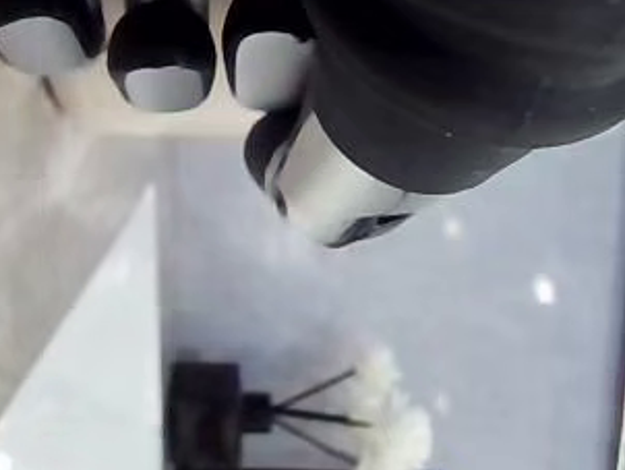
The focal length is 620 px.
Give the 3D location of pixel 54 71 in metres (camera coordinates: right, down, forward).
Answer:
(-0.047, -0.029, 0.104)

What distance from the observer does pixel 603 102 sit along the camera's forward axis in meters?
0.067

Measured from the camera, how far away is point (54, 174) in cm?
17.4

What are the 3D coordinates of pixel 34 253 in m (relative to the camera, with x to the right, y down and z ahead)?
(-0.080, 0.006, 0.170)

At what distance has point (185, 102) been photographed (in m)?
0.111

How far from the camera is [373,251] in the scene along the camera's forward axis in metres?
0.448

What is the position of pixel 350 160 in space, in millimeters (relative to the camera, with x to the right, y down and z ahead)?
(5, -10, 88)

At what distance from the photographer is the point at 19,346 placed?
0.171 m

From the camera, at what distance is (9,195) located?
0.145 m

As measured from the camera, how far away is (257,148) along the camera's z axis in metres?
0.123

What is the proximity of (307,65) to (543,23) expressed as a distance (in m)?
0.049

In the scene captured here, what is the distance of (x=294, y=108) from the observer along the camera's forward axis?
10.7 cm

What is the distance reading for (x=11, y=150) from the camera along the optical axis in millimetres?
142
